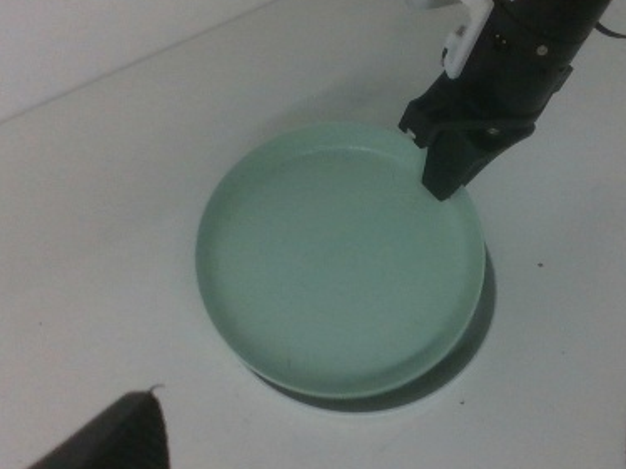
Given 100cm, is the spot at 217,242 nearer the camera than that? Return JSON.
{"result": true}
Given 40cm, is the spot at 424,15 nearer the camera than that? Return JSON.
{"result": false}
Given 100cm, is the spot at 107,326 nearer the camera than that? Return JSON.
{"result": true}
Given 40cm, is the spot at 107,291 nearer the camera than that? Return JSON.
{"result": false}
Given 30cm, is the spot at 181,55 nearer the camera than that? Return JSON.
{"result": false}
Given 110cm, is the spot at 343,7 nearer the camera than that? Return JSON.
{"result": true}
Between the spot at 107,326 and the spot at 117,251, how far is it? Use cm. Roughly is fine. Return JSON.
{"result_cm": 6}
